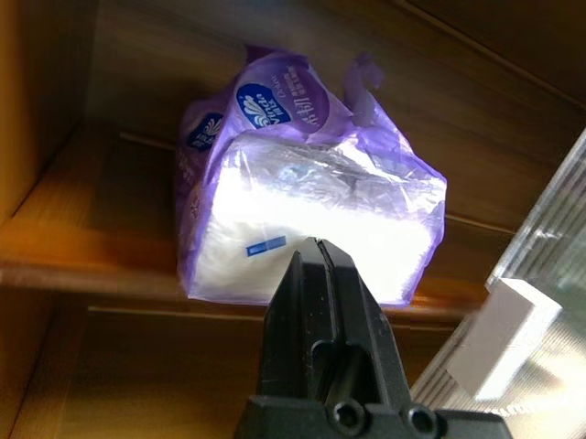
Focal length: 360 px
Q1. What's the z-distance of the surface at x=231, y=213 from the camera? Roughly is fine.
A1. Roughly 11 cm.

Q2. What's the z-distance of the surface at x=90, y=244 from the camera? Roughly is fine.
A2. Roughly 13 cm.

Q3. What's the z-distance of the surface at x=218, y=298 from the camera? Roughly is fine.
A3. Roughly 11 cm.

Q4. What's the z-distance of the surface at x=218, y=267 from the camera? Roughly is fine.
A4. Roughly 11 cm.

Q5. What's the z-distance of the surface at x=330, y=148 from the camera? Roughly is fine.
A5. Roughly 12 cm.

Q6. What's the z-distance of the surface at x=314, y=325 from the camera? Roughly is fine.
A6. Roughly 7 cm.

